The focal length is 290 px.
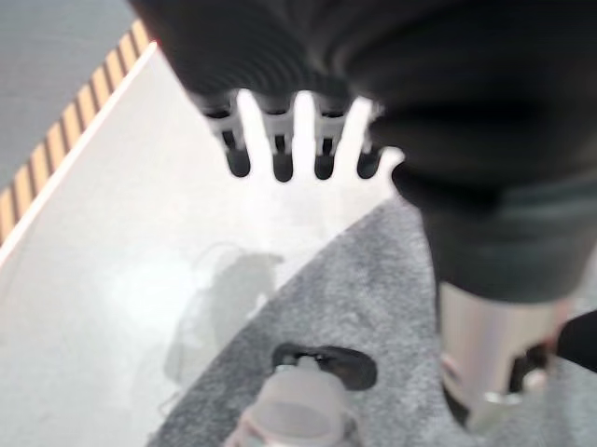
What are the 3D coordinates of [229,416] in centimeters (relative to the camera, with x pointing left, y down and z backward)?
(13.7, 31.9, -54.2)

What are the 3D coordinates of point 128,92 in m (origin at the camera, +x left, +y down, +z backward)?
(0.438, -0.374, -0.731)

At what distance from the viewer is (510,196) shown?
5.0cm

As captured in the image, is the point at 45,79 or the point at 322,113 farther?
the point at 45,79

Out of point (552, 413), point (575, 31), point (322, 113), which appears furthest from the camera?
point (552, 413)

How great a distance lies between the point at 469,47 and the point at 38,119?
0.98 meters

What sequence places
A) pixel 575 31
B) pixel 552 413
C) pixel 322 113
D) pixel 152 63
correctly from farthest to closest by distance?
pixel 152 63
pixel 552 413
pixel 322 113
pixel 575 31

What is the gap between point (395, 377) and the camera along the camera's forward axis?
556mm

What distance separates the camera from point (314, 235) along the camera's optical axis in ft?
2.06

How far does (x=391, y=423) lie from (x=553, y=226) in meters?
0.60

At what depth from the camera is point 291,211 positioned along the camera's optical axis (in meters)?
0.64

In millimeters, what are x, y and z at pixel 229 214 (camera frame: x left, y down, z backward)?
(165, -61, -638)

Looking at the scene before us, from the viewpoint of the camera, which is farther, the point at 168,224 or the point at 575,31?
the point at 168,224

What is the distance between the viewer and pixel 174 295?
59.2 centimetres

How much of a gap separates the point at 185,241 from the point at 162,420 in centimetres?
33.6

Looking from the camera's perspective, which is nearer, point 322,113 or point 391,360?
point 322,113

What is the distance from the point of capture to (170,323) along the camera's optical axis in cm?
57.9

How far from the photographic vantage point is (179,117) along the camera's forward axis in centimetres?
70.9

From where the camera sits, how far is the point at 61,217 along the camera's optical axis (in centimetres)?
63.4

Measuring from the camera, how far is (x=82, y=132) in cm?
69.6

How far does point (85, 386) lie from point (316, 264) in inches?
19.22

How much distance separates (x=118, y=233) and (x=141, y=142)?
22.4cm

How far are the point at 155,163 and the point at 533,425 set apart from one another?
3.048 ft
